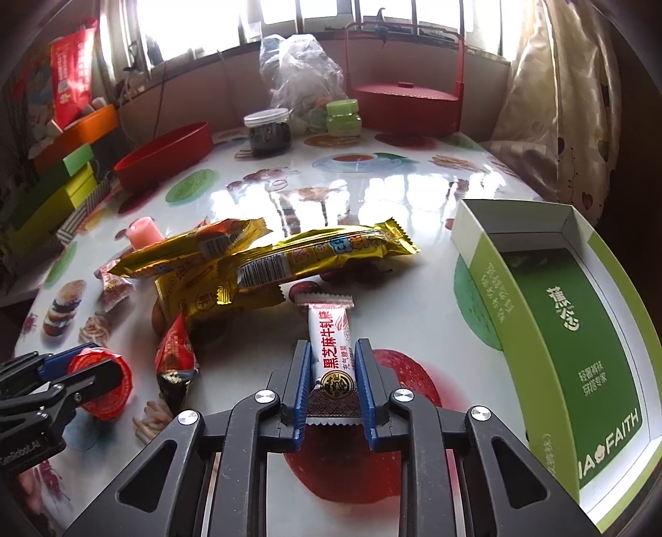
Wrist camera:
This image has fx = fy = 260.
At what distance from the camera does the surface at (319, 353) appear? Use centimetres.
11.2
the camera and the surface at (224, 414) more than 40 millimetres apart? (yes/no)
Yes.
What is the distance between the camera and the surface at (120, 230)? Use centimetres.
25.5
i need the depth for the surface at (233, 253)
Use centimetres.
14.7
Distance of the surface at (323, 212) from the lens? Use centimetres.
21.9
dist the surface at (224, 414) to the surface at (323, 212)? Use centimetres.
18.4
